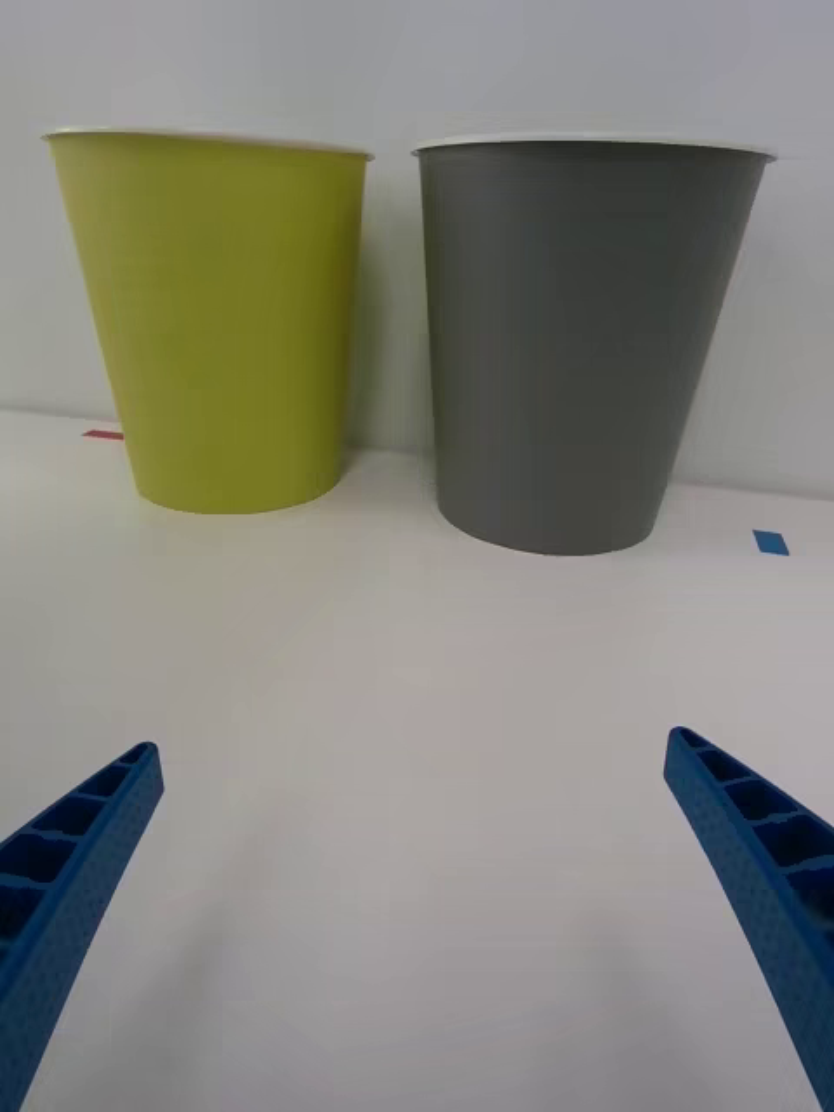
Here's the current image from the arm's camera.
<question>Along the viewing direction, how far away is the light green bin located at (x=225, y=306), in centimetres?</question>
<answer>Maybe 40.5 centimetres.</answer>
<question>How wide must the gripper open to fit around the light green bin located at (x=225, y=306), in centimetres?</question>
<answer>My estimate is 16.6 centimetres.</answer>
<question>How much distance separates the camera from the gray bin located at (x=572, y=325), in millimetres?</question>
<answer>Depth: 365 millimetres.</answer>
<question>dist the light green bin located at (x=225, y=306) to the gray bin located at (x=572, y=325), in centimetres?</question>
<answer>Roughly 20.4 centimetres.</answer>
